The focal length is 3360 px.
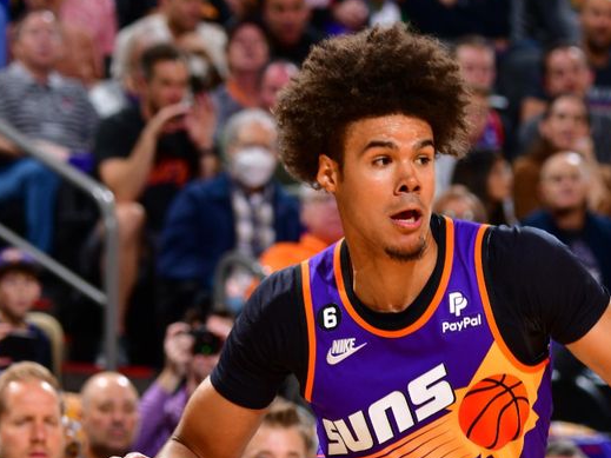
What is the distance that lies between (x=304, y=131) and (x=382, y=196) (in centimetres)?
46

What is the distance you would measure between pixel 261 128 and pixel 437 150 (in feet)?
31.6

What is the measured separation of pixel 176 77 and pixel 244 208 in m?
1.16

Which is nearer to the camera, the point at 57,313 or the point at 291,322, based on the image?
the point at 291,322

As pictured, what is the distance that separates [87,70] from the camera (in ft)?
65.8

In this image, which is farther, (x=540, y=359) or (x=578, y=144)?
(x=578, y=144)

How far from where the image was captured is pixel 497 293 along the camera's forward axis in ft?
24.3

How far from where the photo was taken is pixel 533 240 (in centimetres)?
741

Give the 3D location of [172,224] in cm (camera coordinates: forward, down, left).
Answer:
(1686, -2, 67)

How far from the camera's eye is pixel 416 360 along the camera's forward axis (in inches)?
292

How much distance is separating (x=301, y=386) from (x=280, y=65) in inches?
459

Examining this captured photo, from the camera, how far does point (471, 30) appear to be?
79.6 feet

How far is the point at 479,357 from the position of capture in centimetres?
738

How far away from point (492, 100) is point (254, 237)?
4.95 metres

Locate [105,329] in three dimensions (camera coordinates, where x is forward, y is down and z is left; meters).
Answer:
(15.93, 0.47, 0.95)

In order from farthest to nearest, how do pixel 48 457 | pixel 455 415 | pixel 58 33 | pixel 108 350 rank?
pixel 58 33
pixel 108 350
pixel 48 457
pixel 455 415

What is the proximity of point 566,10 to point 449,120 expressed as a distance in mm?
16469

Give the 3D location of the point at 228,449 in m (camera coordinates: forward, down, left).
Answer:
(7.96, 0.52, 0.18)

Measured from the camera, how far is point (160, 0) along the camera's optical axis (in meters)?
21.0

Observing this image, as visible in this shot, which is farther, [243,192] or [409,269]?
[243,192]

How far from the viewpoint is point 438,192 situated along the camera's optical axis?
1893cm

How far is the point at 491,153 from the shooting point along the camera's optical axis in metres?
18.3

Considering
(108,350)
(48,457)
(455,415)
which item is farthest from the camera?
(108,350)
